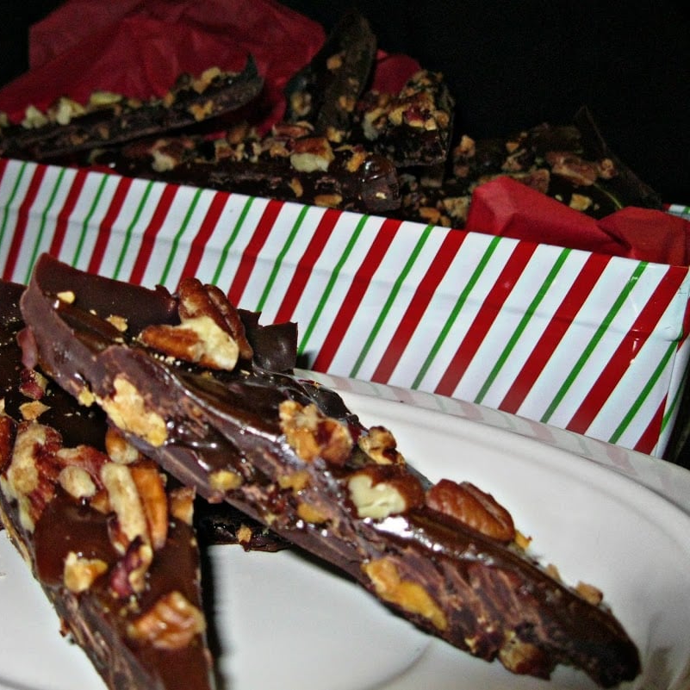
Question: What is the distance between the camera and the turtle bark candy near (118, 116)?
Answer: Depth: 40.4 cm.

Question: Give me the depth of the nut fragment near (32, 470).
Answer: Estimated at 23.8 cm.

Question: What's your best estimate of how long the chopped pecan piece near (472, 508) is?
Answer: It measures roughly 1.7 cm.

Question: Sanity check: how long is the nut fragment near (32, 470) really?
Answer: Approximately 1.9 cm.

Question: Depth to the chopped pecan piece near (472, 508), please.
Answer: The depth is 23.4 cm.

